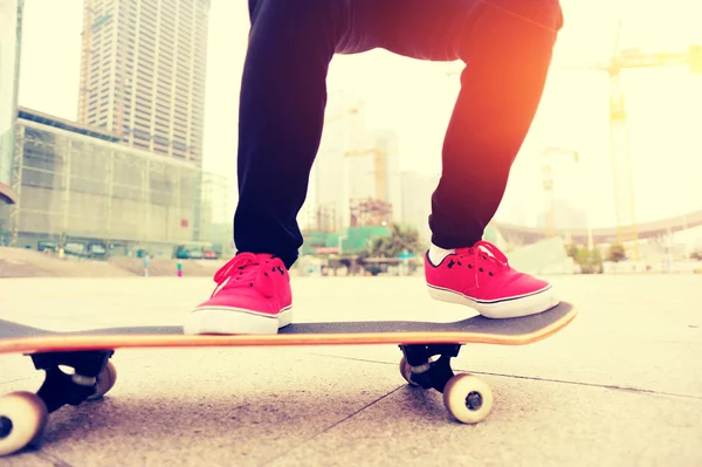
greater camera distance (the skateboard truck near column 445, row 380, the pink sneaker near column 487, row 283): The pink sneaker.
